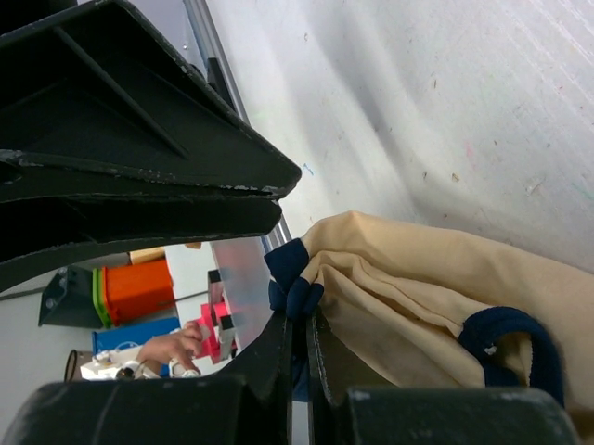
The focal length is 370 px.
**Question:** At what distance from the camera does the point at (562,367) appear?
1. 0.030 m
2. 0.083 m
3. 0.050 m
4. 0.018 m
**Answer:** 2

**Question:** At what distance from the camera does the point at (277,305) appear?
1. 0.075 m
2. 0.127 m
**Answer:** 2

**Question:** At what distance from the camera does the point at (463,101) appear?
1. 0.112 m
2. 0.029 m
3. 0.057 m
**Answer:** 1

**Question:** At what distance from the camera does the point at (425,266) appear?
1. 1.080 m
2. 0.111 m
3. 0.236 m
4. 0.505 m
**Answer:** 2

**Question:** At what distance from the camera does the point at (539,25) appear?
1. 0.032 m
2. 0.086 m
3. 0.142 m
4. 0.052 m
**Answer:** 2

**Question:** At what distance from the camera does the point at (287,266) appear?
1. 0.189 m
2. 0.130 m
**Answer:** 2

